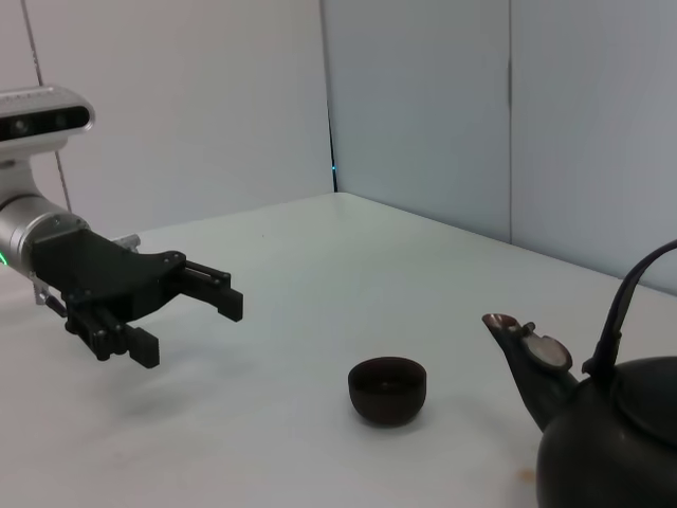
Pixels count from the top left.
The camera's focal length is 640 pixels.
Looking through the camera, the teacup seen at column 388, row 388 is about 43.4 cm away.
Relative to the camera, the spot at column 611, row 332 sits at a depth of 30.5 cm.
From the lens, the spot at column 603, row 119 is about 60.7 cm away.
Checking the spot at column 212, row 410 against the spot at column 114, row 128, the farther from the camera turns out to be the spot at column 114, row 128.
Of the spot at column 341, row 232 and the spot at column 532, row 441, the more distant from the viewpoint is the spot at column 341, row 232.
From the lens, the spot at column 650, row 123 is about 56.7 cm away.
A straight line from the teacup seen at column 388, row 388 to the spot at column 114, row 128 would be 60.7 cm long.
The 3D distance between the spot at column 603, row 119 and the spot at column 532, row 441 comes to 34.5 cm.
